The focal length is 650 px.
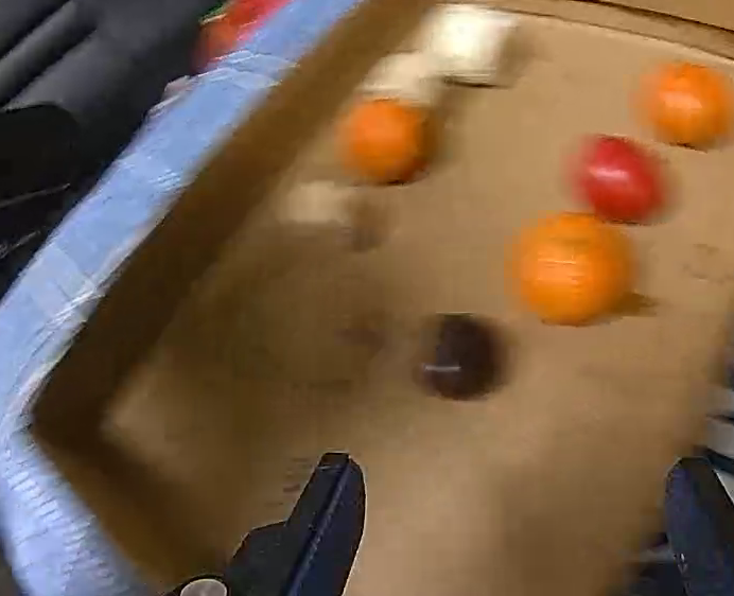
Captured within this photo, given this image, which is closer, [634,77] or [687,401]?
[687,401]

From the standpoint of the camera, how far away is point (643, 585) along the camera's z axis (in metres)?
0.16

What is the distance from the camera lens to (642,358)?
7.49 inches

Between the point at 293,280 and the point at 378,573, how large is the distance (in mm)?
117

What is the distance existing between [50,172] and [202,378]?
0.449 feet

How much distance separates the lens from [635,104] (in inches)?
9.56

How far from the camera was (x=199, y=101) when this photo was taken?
1.146ft

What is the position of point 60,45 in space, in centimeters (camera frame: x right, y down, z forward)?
(-52.3, -40.2, 93.3)

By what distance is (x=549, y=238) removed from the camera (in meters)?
0.19

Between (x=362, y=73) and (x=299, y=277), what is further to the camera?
(x=362, y=73)

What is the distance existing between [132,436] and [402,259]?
0.13 metres

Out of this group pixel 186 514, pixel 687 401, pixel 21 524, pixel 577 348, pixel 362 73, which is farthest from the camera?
pixel 362 73

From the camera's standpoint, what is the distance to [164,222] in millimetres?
256

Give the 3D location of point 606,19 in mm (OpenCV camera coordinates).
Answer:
(106, -131, 268)

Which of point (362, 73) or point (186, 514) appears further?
point (362, 73)

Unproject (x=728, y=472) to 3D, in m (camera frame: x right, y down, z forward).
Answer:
(0.103, 0.052, 0.163)

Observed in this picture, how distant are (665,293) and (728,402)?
0.141 ft

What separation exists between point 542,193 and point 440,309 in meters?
0.06

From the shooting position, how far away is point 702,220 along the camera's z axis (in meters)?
0.21

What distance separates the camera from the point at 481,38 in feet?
0.84

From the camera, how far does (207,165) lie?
26.4 cm

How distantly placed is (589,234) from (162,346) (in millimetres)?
175

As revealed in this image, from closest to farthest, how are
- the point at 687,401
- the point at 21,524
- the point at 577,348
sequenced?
1. the point at 687,401
2. the point at 577,348
3. the point at 21,524
